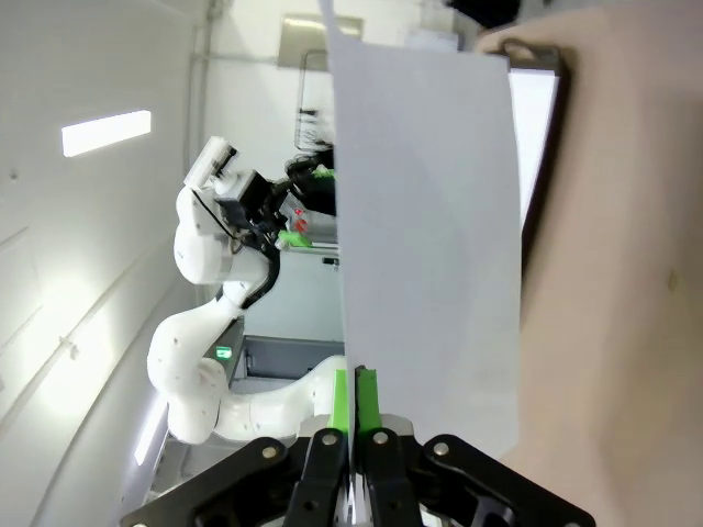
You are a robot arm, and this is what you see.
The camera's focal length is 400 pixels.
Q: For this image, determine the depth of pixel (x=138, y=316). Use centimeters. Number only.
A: 306.7
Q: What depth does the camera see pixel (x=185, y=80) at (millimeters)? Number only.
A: 3278
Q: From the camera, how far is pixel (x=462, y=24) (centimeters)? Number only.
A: 296.4
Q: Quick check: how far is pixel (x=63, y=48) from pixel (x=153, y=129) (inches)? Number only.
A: 52.6
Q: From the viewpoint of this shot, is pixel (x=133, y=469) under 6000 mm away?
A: yes
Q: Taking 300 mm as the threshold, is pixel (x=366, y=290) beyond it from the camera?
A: no
